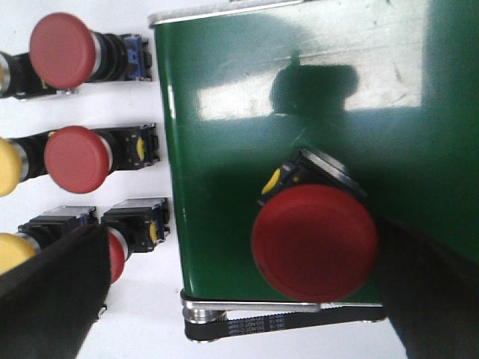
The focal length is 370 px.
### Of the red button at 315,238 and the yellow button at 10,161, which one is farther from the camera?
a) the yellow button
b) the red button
a) the yellow button

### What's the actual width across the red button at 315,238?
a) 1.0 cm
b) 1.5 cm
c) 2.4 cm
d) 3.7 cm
d) 3.7 cm

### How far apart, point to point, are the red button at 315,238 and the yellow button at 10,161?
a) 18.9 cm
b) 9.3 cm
a) 18.9 cm

